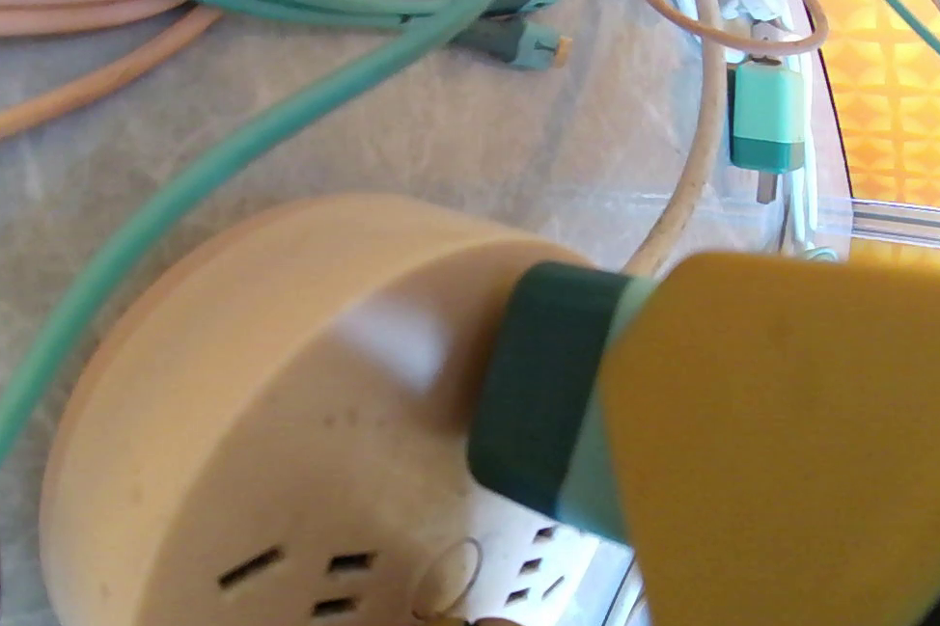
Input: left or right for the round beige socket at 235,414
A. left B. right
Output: A
